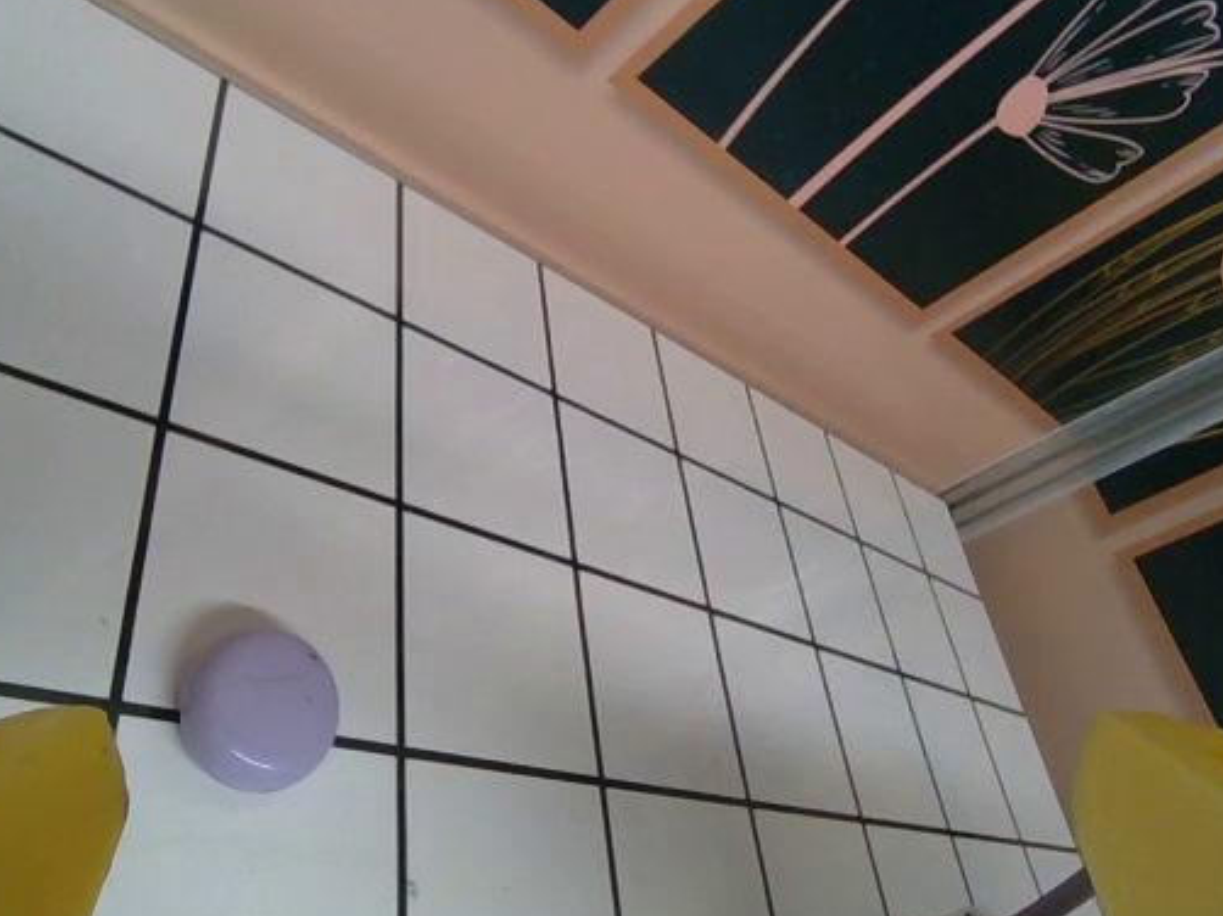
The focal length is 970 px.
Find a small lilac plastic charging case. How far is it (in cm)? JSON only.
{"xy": [257, 702], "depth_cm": 28.6}
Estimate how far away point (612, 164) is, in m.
0.56
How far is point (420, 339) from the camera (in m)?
0.46
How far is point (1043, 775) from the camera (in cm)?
72.2
